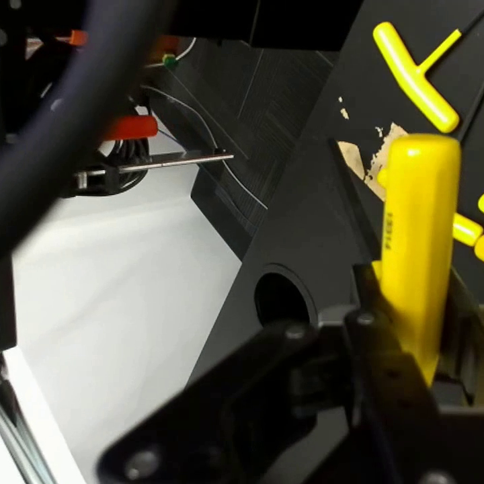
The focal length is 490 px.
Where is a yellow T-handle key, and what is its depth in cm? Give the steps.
Pixel: (419, 222)
Edges: (381, 256), (451, 262)
Apparent size = sqrt((451 - 381)^2 + (262 - 256)^2) = 70 px
True size: about 2.0 cm
Distance = focal length * true size / apparent size = 490 * 2.0 / 70 = 14.0 cm
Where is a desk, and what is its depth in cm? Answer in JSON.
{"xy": [308, 215], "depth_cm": 39.9}
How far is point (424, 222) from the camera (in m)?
0.13
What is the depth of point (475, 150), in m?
0.29
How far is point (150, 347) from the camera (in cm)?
130.3
